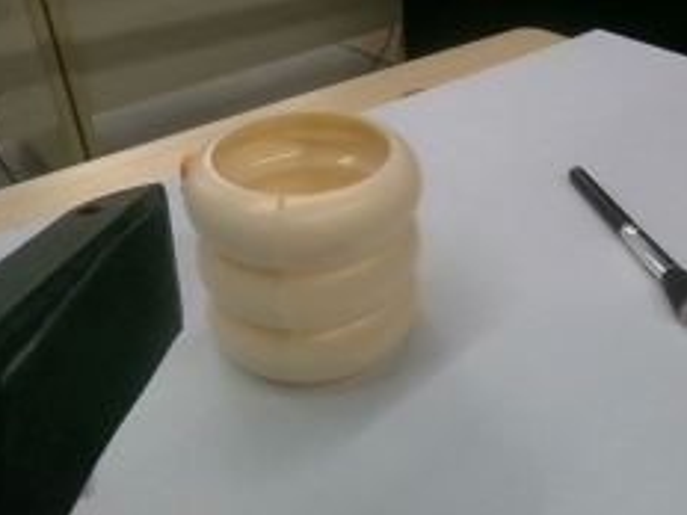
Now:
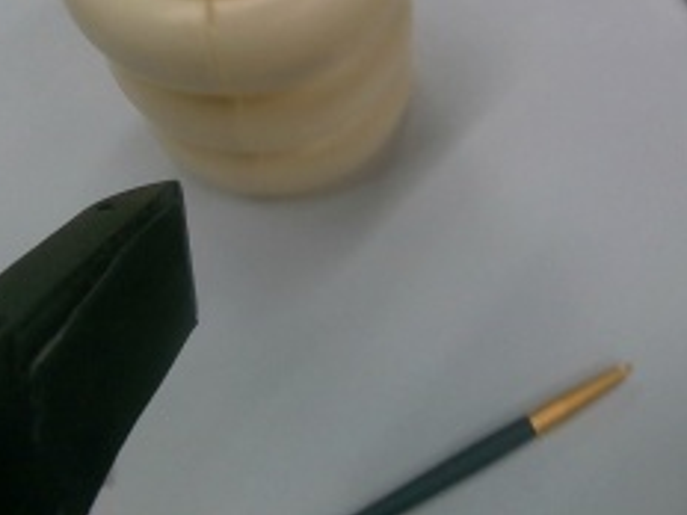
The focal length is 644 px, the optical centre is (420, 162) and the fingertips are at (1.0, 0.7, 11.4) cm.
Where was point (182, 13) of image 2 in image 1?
[262, 205]
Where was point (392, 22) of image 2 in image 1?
[402, 235]
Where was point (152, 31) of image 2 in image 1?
[239, 216]
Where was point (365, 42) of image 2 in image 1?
[379, 242]
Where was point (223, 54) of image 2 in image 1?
[284, 233]
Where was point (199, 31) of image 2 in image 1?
[271, 215]
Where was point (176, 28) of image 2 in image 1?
[256, 214]
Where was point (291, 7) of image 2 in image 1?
[334, 207]
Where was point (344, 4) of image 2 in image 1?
[369, 209]
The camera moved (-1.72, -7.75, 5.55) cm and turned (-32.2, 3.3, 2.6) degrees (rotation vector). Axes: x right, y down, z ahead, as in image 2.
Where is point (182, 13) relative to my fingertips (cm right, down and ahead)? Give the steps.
Same point in image 1: (262, 205)
Lens distortion: small
Corrected for the turn = (262, 205) rotated by (32.2, -3.3, -2.6) degrees = (191, -179)
Shift in y = -179 - 13 = -192 px
Pixels from centre = -179 - 162 = -341 px
Depth = (focal length · move down - pixels from centre · move ahead) / shift = (644 · (-7.75) - (-341) · 5.55) / (-192) = (-4991 - (-1892.55)) / (-192) = -3098.45 / (-192) = 16.1 cm
Right of the camera = (x - centre x) · depth / focal length = (182 - 420) · 16.1 / 644 = -6.0 cm
Down from the camera = (y - centre y) · depth / focal length = (13 - 162) · 16.1 / 644 = -3.7 cm
From the fingertips = (right, down, depth) - fingertips = (-6.0, -3.7, 16.1) - (1.0, 0.7, 11.4) = (-7.0, -4.4, 4.7) cm
If I closed now, would that point be between the fingertips? no
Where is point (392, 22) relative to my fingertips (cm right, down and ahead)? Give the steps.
Same point in image 1: (402, 235)
Lens distortion: small
Corrected for the turn = (402, 235) rotated by (32.2, -3.3, -2.6) degrees = (355, -147)
Shift in y = -147 - 22 = -169 px
Pixels from centre = -147 - 162 = -309 px
Depth = (focal length · move down - pixels from centre · move ahead) / shift = (644 · (-7.75) - (-309) · 5.55) / (-169) = (-4991 - (-1714.95)) / (-169) = -3276.05 / (-169) = 19.4 cm
Right of the camera = (x - centre x) · depth / focal length = (392 - 420) · 19.4 / 644 = -0.8 cm
Down from the camera = (y - centre y) · depth / focal length = (22 - 162) · 19.4 / 644 = -4.2 cm
From the fingertips = (right, down, depth) - fingertips = (-0.8, -4.2, 19.4) - (1.0, 0.7, 11.4) = (-1.8, -4.9, 8.0) cm
If I closed now, would that point be between the fingertips? no
